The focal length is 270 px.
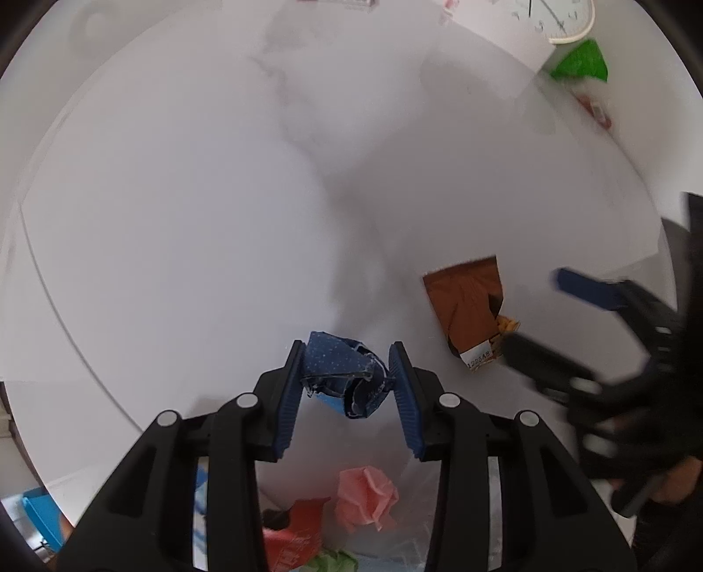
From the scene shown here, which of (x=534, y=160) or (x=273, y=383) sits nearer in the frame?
(x=273, y=383)

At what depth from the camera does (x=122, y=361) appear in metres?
0.13

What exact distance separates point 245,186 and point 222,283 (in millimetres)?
69

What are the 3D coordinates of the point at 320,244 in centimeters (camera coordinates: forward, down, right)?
(16.6, -2.6, -1.6)

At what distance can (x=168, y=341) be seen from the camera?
140 millimetres

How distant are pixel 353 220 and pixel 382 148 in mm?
69

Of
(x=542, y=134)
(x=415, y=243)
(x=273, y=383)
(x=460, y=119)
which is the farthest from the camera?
(x=542, y=134)

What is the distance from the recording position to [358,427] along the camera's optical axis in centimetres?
14.5

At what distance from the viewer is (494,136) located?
8.49 inches

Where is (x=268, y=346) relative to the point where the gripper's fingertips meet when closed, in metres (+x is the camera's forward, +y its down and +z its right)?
(0.019, 0.000, -0.045)

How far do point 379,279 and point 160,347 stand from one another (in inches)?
5.78

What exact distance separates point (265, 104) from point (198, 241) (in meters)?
0.13

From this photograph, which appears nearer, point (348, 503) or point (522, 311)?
point (348, 503)

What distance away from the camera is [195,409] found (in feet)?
0.44

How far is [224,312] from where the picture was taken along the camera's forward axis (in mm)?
150

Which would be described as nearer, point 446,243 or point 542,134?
point 446,243

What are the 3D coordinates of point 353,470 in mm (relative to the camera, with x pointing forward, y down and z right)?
(134, 108, 4)

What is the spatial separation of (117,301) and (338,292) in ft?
0.52

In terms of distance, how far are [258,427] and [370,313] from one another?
0.341ft

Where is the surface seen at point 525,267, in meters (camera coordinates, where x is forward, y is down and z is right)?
(0.185, -0.016, 0.144)

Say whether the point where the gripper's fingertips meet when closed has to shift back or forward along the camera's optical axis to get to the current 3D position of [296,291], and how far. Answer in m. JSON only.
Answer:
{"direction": "forward", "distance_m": 0.028}

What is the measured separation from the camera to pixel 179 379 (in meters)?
0.14

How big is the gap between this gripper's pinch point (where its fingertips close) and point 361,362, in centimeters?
1.8

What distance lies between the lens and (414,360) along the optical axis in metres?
0.16

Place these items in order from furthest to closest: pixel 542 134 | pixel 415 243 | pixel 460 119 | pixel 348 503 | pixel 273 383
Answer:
pixel 542 134
pixel 460 119
pixel 415 243
pixel 348 503
pixel 273 383

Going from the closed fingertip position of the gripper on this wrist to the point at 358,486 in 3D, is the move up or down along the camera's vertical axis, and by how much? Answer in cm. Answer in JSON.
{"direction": "down", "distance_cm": 7.8}

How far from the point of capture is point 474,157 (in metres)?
0.20
